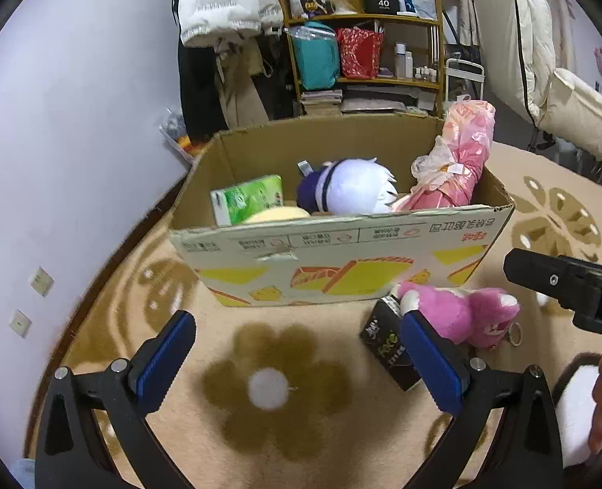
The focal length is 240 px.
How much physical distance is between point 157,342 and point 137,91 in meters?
1.21

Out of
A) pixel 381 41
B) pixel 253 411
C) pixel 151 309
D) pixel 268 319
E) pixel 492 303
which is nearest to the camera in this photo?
pixel 492 303

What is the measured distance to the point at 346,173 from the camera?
0.20 meters

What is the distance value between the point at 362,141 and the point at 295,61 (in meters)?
0.97

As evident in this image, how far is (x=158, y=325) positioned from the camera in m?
0.23

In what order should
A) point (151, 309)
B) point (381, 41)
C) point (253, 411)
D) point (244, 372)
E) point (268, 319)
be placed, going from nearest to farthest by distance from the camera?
point (253, 411) → point (244, 372) → point (268, 319) → point (151, 309) → point (381, 41)

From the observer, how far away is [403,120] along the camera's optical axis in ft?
0.71

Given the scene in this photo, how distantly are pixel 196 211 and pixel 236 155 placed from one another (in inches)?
3.86

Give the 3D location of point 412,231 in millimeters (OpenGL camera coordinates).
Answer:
(69, 8, -139)

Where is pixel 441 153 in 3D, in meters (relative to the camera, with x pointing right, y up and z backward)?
(0.118, 0.076, -0.171)

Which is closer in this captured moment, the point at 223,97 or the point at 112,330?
the point at 112,330

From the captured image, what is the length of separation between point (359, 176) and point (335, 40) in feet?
3.33

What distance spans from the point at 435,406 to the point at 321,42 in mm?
1153

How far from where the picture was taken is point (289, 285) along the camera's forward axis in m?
0.19

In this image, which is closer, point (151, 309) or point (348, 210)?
point (348, 210)

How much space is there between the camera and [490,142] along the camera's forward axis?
147 millimetres

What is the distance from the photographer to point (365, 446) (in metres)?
0.13

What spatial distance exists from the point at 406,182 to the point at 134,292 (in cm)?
37.3

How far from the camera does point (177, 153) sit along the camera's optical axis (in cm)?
111.1

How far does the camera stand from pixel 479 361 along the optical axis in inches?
2.43

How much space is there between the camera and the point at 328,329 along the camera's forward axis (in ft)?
0.66

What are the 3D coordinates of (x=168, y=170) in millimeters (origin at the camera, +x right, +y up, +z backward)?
(-684, 381, -1084)

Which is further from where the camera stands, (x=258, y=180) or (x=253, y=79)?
(x=253, y=79)
